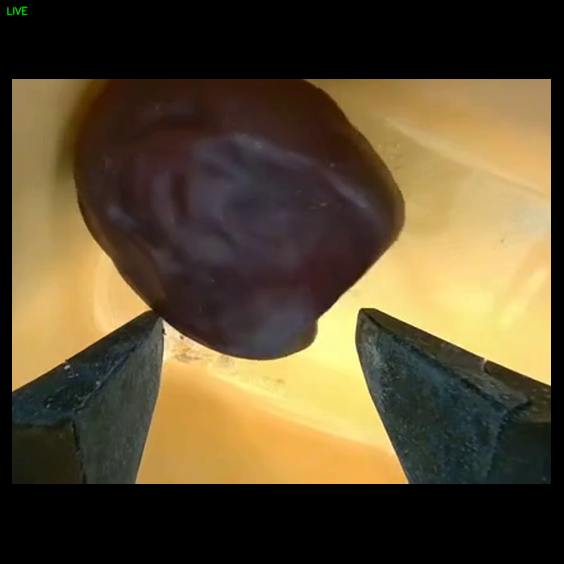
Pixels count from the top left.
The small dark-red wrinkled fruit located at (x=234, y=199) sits 9 cm from the camera.
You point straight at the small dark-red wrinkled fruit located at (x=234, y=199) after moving 1 cm left and 4 cm up.
